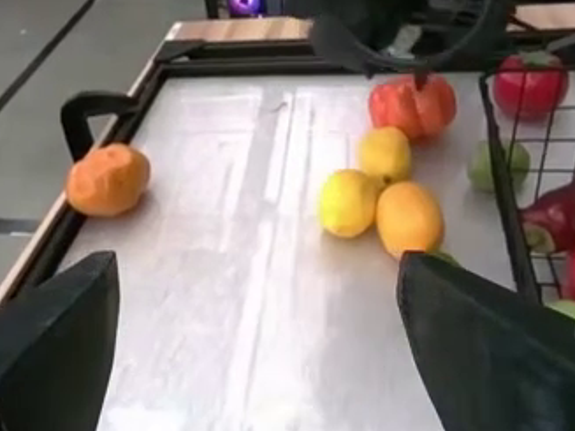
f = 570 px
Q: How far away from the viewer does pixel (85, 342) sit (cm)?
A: 8.2 cm
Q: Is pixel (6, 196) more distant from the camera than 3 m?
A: No
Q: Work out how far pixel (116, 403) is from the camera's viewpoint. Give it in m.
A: 0.410 m
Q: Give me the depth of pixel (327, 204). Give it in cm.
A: 49.1 cm
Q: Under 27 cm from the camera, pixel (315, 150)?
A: No
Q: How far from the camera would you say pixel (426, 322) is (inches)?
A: 3.9 in
